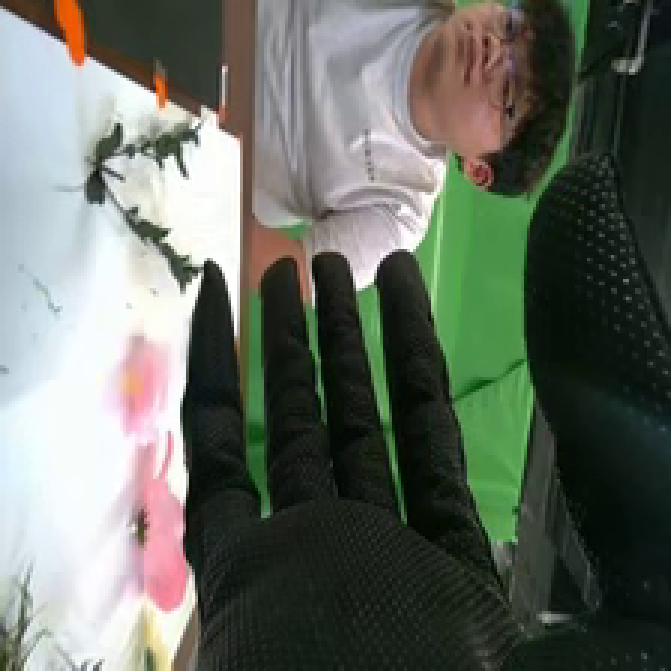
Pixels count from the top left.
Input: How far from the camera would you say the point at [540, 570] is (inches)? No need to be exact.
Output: 108 inches, roughly.
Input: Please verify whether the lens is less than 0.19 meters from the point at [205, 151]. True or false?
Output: False.
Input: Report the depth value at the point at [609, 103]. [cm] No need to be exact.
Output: Approximately 261 centimeters.
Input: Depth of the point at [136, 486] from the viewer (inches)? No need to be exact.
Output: Somewhere near 10 inches.
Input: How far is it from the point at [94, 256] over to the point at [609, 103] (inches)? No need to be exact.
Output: It comes to 136 inches.
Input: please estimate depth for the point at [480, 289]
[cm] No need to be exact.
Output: Estimated at 152 centimeters.
